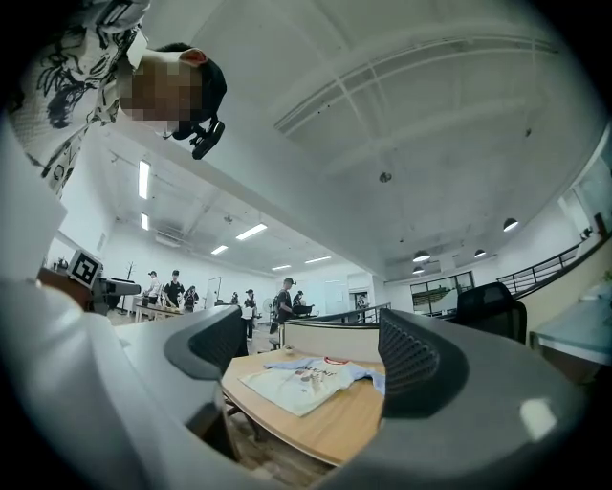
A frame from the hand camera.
Tell which is farther away: point <382, 161> or point <335, 317>.
Point <382, 161>
I'd like the distance from the camera to point <321, 149>.
2.33m
How much more remote from the camera is point <291, 240> than point <325, 328>?
4.55m
Could you check if point <257, 222> is closer to the camera than 9m?
Yes
camera to point <265, 167> distance pls
1.51m
Work out how far point <321, 149> is from point <265, 167>.
1.35m
